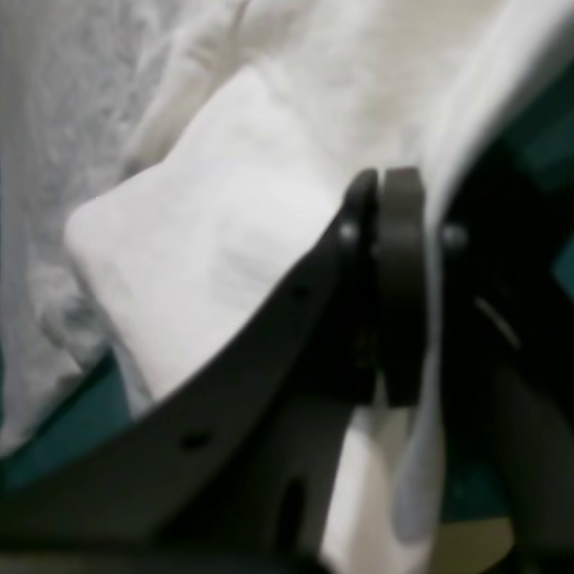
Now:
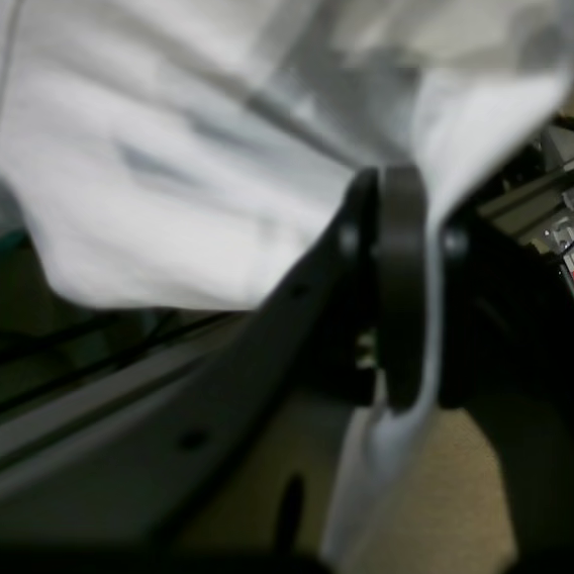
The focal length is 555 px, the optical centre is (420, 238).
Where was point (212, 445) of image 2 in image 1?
on the gripper
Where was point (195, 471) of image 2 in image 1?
on the gripper
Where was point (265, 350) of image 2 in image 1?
on the gripper
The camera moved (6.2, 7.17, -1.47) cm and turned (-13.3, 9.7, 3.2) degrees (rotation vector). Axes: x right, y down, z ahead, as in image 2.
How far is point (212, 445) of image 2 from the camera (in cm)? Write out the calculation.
Match in image 1: it moves with the camera, so can't triangulate
Depth ~ 5.7 cm
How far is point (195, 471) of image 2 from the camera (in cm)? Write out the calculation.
Match in image 1: it moves with the camera, so can't triangulate
Depth ~ 5.3 cm
